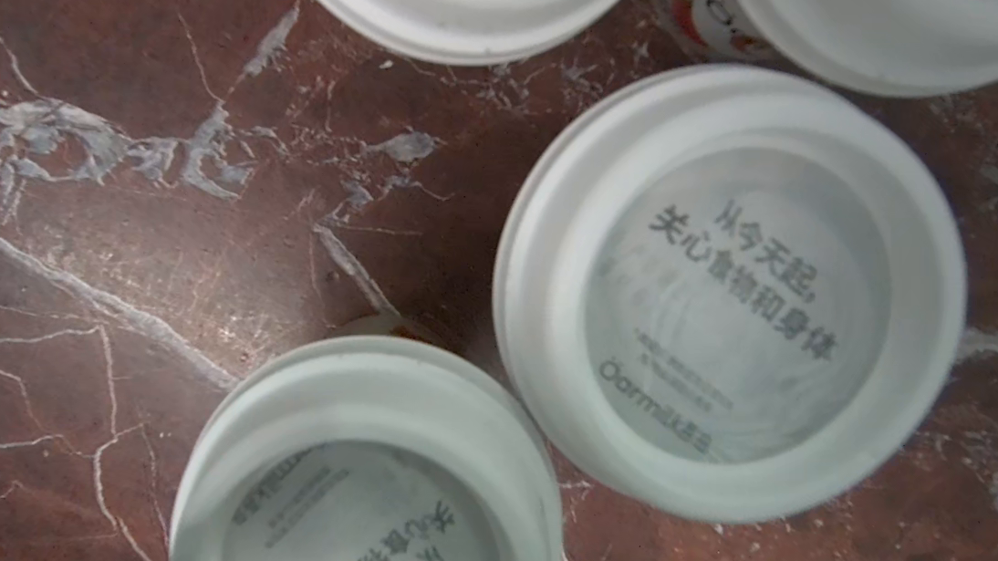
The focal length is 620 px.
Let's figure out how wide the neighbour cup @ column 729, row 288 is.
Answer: 7.1 cm
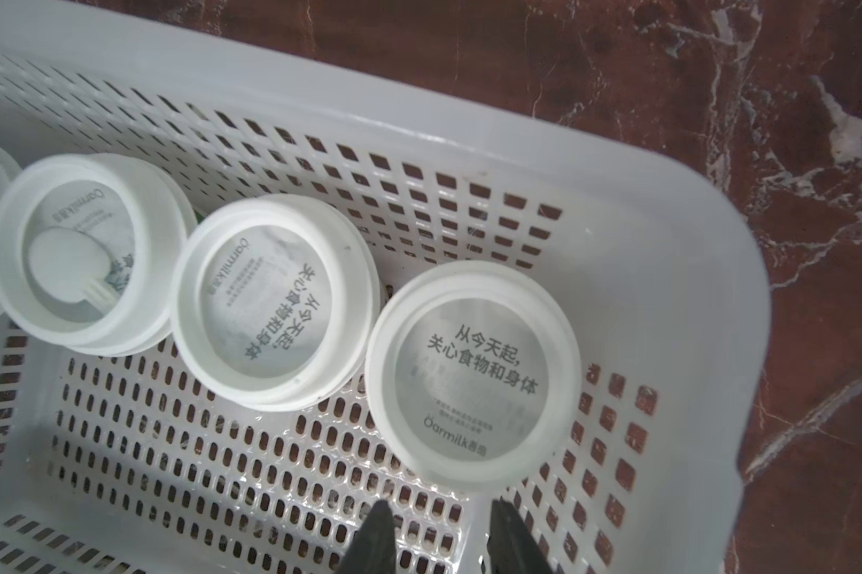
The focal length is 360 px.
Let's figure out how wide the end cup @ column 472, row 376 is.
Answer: 6.8 cm
